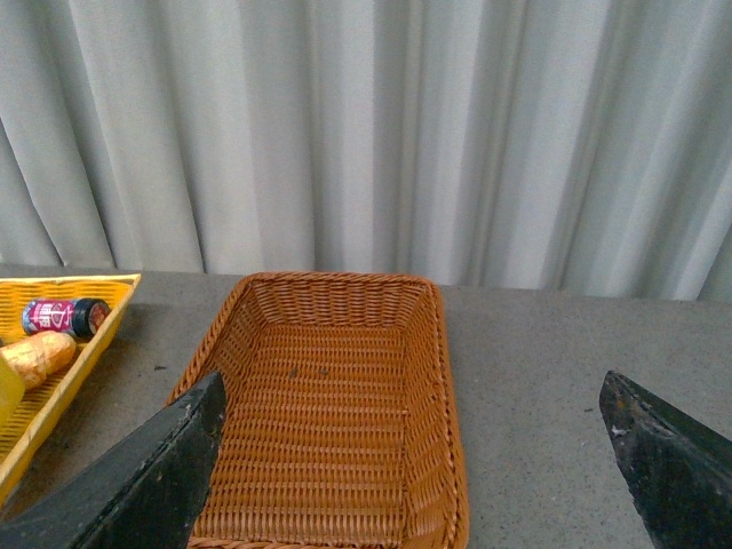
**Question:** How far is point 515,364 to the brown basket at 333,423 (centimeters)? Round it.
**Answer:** 23 cm.

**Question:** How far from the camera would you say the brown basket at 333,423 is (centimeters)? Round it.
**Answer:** 43 cm.

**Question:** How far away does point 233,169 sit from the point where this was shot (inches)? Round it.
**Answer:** 24 in.

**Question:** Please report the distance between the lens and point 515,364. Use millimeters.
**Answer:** 531 mm.

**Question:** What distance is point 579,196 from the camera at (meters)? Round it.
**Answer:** 0.63 m.

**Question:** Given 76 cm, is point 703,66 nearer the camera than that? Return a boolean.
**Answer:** True

